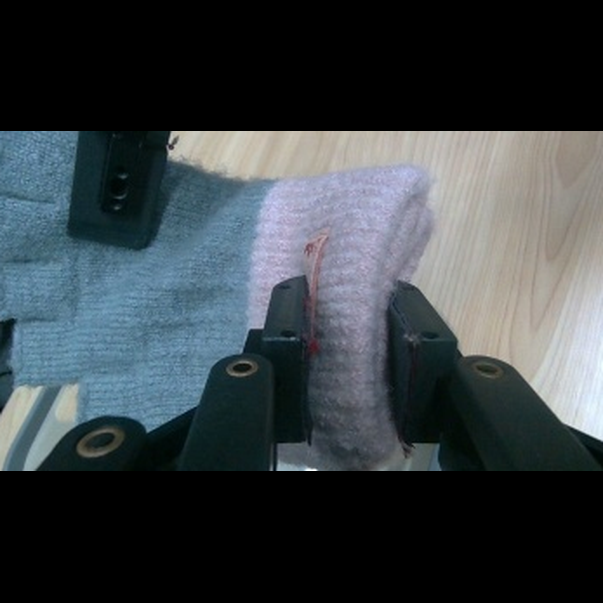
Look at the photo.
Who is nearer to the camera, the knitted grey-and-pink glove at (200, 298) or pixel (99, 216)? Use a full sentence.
Of the knitted grey-and-pink glove at (200, 298) and pixel (99, 216), nearest the camera position is pixel (99, 216).
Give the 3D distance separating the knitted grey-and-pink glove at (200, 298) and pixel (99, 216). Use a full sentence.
The distance of the knitted grey-and-pink glove at (200, 298) from pixel (99, 216) is about 0.041 m.
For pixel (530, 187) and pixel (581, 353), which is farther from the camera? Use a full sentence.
Of the two, pixel (530, 187) and pixel (581, 353), the farther is pixel (530, 187).
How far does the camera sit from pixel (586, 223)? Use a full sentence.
From the lens, pixel (586, 223) is about 0.243 m away.
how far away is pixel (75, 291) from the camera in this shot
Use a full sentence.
The scene depth at pixel (75, 291) is 0.134 m.
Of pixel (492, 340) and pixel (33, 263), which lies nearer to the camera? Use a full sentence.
The nearer to the camera, of pixel (492, 340) and pixel (33, 263), is pixel (33, 263).
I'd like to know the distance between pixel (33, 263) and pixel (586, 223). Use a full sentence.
Pixel (586, 223) lies at a distance from pixel (33, 263) of about 0.307 m.
